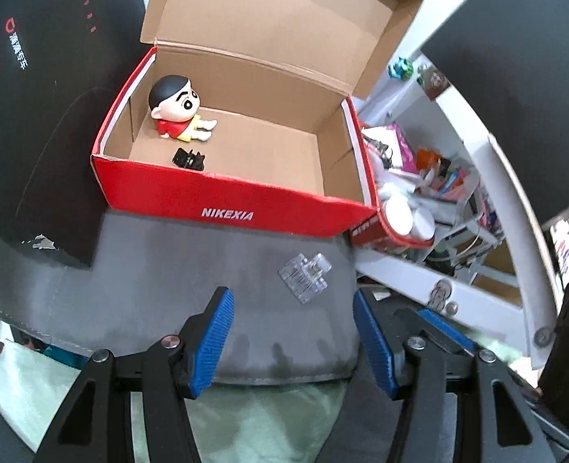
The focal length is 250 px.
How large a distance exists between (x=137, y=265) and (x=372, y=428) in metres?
0.309

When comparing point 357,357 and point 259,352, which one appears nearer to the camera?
point 259,352

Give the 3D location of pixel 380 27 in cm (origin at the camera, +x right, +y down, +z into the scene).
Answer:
(14.2, -31.0, 27.1)

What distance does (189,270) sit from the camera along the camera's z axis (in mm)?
266

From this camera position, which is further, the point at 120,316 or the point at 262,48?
the point at 262,48

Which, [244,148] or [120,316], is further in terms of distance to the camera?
[244,148]

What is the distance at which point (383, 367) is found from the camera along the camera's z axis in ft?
0.231

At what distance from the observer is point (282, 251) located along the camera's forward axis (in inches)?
12.96

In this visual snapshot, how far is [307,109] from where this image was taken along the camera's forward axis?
38.7cm

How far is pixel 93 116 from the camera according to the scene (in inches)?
7.50

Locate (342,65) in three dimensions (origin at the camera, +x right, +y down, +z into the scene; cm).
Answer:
(8.5, -25.1, 31.8)

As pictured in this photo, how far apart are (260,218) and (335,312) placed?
15.8 cm

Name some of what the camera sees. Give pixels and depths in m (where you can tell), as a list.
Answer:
- clear plastic clip (304, 278)
- red shoebox (227, 210): 0.273 m
- grey mat (161, 282): 0.247 m
- cartoon figurine (178, 113): 0.280 m
- black clip (189, 158): 0.275 m

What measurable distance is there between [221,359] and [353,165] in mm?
298

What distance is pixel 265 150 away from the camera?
1.267 feet

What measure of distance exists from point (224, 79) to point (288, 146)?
6.13 inches

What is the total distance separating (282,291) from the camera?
0.303 meters

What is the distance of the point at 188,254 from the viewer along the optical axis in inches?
10.80
